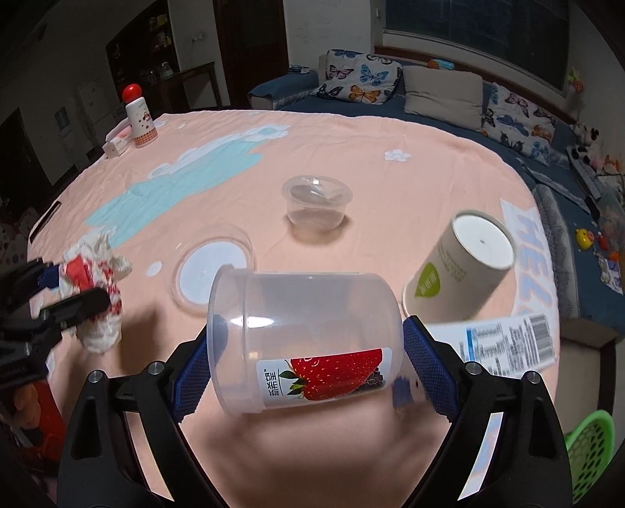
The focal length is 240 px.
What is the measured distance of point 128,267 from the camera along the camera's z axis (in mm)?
147

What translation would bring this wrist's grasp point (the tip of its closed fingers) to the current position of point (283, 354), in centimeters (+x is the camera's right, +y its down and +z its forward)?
(-1.4, 0.7, -3.5)

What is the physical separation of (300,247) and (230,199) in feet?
0.42

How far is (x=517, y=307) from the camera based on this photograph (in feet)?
0.57

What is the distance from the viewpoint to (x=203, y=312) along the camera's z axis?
0.635 ft

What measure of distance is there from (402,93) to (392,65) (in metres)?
0.25

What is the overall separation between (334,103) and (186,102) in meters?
2.43

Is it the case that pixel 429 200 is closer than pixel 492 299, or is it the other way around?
pixel 492 299

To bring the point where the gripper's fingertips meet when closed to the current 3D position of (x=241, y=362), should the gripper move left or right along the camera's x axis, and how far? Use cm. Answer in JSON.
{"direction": "left", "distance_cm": 3.1}

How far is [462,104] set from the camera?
1227mm

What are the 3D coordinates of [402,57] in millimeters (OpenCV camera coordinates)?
(758, -1671, 1465)

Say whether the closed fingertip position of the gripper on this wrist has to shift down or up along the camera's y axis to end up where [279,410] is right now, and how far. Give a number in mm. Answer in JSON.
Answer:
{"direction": "down", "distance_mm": 76}

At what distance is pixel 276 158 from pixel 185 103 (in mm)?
3351

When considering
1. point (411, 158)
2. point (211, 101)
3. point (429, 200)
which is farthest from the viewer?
point (211, 101)

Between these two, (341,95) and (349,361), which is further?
(341,95)

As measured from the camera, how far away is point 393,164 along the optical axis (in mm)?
326

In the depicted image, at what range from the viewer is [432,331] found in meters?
0.11

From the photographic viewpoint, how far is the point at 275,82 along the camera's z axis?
1.34m

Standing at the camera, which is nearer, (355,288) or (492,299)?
(355,288)

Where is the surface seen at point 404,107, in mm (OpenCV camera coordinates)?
(636, -1027, 1411)

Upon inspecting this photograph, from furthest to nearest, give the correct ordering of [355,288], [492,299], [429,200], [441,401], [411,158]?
[411,158]
[429,200]
[492,299]
[355,288]
[441,401]

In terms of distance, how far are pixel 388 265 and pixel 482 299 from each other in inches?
3.93

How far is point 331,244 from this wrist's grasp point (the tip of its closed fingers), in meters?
0.12

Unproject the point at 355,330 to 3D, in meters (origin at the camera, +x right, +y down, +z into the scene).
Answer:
(0.018, 0.035, 0.103)

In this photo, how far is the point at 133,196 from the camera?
0.34 metres

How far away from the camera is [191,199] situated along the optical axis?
0.31 m

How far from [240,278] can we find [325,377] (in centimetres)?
6.2
